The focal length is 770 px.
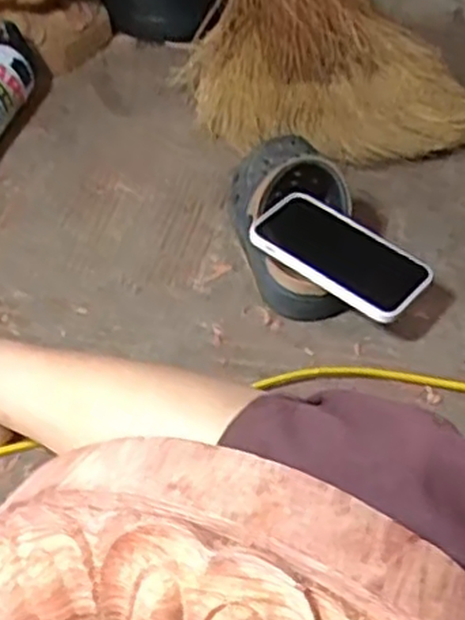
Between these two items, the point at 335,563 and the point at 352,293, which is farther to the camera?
the point at 352,293

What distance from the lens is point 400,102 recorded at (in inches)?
33.96

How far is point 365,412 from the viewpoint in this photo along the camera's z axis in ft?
1.05

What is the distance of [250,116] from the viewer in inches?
33.92

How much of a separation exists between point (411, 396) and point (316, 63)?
43.1cm

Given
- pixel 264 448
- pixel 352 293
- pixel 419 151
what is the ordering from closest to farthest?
pixel 264 448 < pixel 352 293 < pixel 419 151

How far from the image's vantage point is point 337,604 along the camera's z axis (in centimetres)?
22.3

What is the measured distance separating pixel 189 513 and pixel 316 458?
7.6 cm

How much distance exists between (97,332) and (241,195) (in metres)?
0.20

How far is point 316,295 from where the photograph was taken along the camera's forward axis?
2.104 feet

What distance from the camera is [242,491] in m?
0.24

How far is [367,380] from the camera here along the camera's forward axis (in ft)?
2.03

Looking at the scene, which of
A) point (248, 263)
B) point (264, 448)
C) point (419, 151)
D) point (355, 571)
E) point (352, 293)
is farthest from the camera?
point (419, 151)

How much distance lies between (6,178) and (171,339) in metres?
0.29

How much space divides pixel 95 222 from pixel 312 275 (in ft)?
0.81

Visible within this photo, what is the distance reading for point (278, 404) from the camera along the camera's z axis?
357 millimetres

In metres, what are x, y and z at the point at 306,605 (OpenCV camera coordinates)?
(0.023, 0.090, 0.224)

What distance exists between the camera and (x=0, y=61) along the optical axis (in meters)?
0.88

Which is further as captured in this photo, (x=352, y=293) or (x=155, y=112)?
(x=155, y=112)

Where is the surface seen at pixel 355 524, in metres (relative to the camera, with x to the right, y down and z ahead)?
(0.039, 0.068, 0.235)

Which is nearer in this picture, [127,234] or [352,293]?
[352,293]

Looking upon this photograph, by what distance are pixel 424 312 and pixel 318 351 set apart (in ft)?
0.35

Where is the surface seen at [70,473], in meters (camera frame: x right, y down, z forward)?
(-0.059, 0.059, 0.274)
